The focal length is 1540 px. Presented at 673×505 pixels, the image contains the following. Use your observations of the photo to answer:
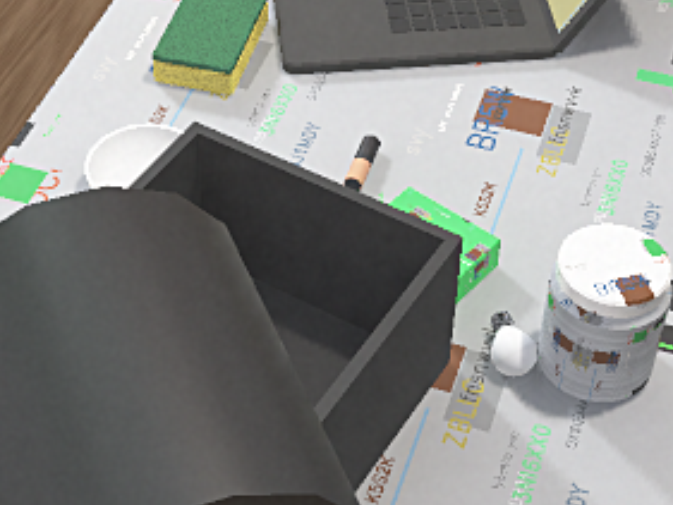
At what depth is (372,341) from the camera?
88.6 cm

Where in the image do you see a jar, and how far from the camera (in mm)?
[604,312], 947 mm

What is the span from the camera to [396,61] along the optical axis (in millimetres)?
1233

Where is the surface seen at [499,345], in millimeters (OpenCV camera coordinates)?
(105, 60, 1010)

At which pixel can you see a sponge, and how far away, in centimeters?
(211, 37), 121.9 centimeters

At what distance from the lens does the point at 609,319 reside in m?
0.952

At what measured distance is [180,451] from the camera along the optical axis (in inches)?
13.40

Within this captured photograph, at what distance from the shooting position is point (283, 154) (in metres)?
1.168

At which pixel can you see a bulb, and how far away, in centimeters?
(511, 345), 100.6 centimeters

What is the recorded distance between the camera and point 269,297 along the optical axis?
3.490ft

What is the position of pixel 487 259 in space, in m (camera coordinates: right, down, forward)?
(0.104, 0.005, 1.072)

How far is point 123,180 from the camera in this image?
44.85 inches

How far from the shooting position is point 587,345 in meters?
0.969
